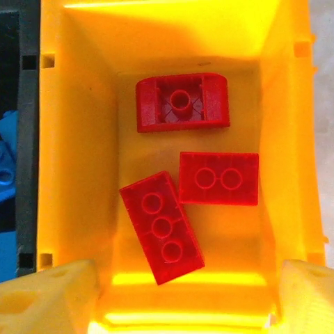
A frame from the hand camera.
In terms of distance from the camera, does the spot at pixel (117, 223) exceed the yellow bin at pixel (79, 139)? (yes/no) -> Yes
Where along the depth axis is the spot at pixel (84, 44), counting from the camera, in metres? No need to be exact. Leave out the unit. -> 0.14
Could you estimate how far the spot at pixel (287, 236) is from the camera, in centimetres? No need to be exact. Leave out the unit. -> 12
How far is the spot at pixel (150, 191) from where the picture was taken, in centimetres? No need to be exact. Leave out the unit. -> 17
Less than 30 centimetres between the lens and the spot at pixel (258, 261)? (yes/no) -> Yes
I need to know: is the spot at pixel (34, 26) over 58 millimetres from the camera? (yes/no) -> Yes
